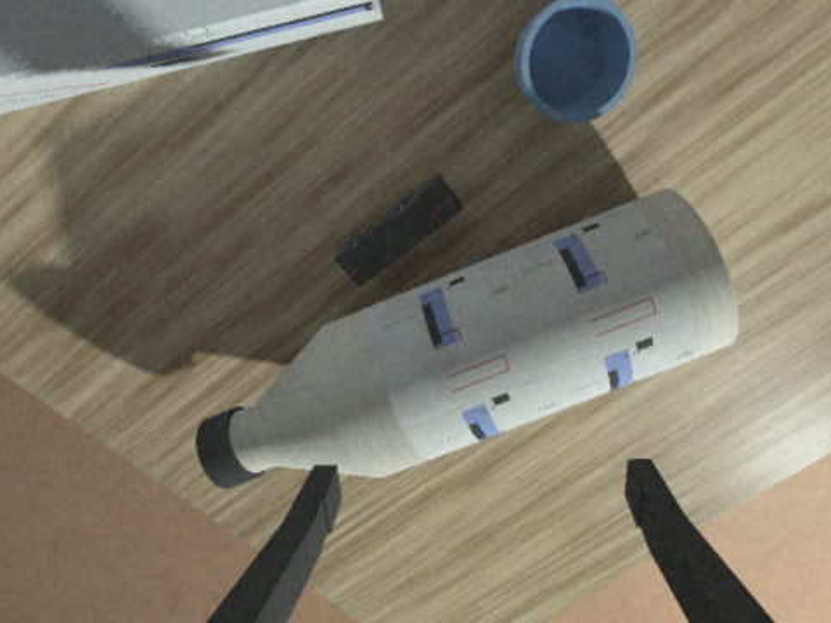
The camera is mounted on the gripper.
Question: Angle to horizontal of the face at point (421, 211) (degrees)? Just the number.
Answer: 0

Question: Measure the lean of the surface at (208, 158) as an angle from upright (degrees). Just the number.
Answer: 90

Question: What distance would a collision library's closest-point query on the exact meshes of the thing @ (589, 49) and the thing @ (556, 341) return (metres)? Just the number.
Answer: 0.034

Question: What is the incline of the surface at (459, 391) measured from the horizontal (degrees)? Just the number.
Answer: 11

